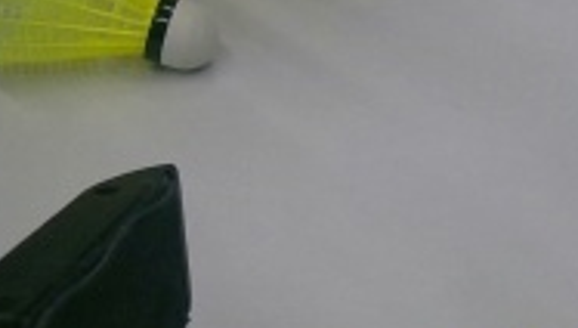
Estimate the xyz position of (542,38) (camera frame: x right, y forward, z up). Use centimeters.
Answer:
(11.6, 29.3, 5.8)

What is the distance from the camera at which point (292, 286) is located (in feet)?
0.66

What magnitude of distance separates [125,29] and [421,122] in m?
0.12

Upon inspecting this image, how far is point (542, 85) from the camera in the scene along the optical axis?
0.884 feet

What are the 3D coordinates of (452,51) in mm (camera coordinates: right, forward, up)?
(72, 286, 49)

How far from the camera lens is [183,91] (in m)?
0.27

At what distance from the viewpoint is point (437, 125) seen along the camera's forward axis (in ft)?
0.82

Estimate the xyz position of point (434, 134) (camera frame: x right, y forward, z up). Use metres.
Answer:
(0.055, 0.248, 0.011)

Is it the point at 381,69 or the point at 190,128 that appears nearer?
the point at 190,128

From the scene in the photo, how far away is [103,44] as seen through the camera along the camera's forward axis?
0.861 ft

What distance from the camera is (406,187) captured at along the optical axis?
9.01 inches

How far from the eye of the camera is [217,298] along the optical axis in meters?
0.20

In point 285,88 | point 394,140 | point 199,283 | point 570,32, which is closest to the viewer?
point 199,283

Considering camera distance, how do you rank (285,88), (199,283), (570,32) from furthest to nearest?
(570,32) > (285,88) > (199,283)

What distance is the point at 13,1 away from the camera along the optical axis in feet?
0.82

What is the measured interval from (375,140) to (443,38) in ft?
0.25

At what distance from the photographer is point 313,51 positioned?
0.28 meters

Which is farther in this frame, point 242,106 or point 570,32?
point 570,32

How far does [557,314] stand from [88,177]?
156 millimetres

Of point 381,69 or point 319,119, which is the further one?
point 381,69

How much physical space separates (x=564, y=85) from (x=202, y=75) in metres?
0.15

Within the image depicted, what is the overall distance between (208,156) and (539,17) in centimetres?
17.4

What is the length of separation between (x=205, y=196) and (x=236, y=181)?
0.038ft
